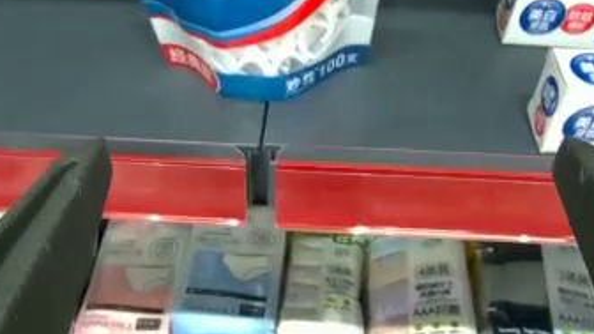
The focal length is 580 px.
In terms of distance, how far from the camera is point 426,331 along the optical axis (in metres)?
0.592

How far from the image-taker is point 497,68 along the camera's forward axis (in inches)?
13.97

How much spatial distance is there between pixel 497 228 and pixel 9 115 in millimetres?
275

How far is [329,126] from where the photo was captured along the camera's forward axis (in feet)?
1.048

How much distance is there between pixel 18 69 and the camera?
35.8 cm

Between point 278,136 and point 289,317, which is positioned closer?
point 278,136

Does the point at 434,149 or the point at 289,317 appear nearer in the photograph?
the point at 434,149

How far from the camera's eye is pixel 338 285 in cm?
66.5

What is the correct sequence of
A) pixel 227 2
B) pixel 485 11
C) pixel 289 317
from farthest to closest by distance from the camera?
pixel 289 317, pixel 485 11, pixel 227 2

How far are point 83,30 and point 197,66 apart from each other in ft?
0.310

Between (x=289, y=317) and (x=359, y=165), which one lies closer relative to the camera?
(x=359, y=165)

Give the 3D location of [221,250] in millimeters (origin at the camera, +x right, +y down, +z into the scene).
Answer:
(-91, 99, 692)

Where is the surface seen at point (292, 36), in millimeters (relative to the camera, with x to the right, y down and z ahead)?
(-3, -69, 311)

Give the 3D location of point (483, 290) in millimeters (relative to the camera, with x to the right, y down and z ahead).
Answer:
(192, 129, 608)

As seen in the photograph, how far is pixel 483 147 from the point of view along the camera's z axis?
0.305m

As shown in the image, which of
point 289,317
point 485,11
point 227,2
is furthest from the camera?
point 289,317

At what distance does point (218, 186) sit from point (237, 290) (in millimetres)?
369

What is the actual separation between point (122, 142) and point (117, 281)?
0.409 metres

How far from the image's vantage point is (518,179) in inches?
11.68

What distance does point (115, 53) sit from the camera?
0.369 meters

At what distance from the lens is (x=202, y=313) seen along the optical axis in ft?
2.120

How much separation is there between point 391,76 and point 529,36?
9.1 centimetres

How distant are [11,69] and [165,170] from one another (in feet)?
0.429
